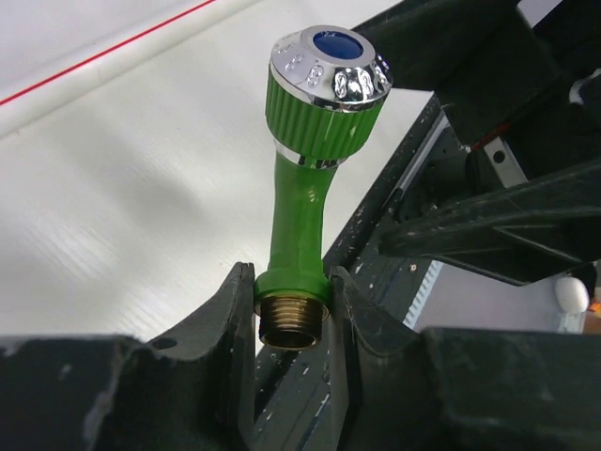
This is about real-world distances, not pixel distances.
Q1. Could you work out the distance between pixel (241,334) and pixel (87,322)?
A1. 23.1 centimeters

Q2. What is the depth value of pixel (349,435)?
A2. 7.7 centimeters

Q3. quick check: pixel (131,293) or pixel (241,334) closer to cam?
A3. pixel (241,334)

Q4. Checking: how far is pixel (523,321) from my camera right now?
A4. 63.9 centimeters

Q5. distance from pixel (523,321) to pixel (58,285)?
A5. 68.9 centimeters

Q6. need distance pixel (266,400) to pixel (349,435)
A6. 29.5 centimeters

